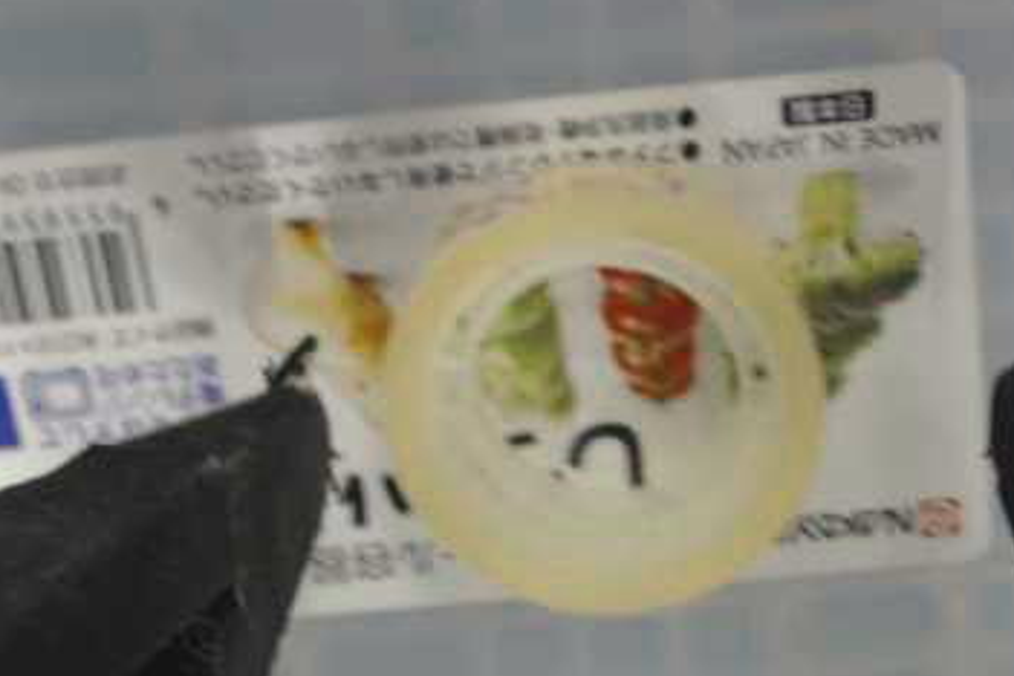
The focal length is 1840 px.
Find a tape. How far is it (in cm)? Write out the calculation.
Position in the image: (613, 469)
Endpoints: (509, 203), (698, 596)
Size in pixels = √((698 - 509)² + (596 - 203)²) = 436 px
Real size ≈ 4.4 cm
Distance from the camera = focal length × real size / size in pixels = 1840 × 4.4 / 436 = 18.6 cm
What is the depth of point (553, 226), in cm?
18.3
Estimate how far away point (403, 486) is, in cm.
18.9
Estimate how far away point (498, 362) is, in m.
0.189
